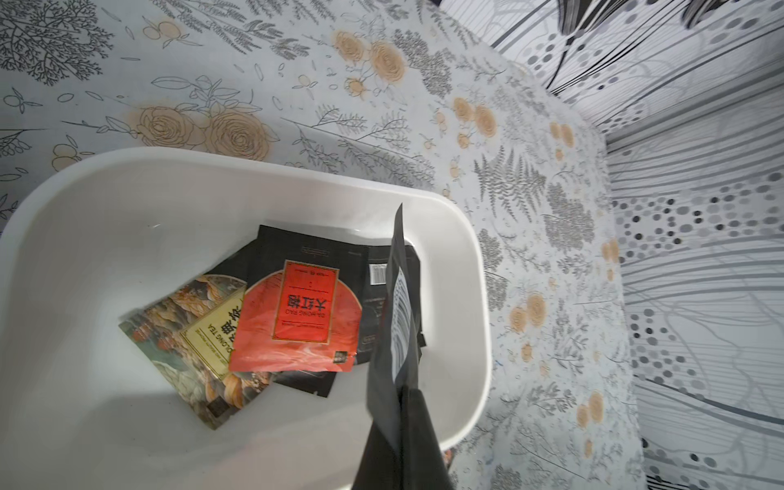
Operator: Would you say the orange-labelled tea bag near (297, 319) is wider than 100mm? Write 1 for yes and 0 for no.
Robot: 0
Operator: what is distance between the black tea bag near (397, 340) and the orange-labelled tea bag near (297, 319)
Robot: 11.3cm.
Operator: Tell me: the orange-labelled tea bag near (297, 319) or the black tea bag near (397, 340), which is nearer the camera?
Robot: The black tea bag.
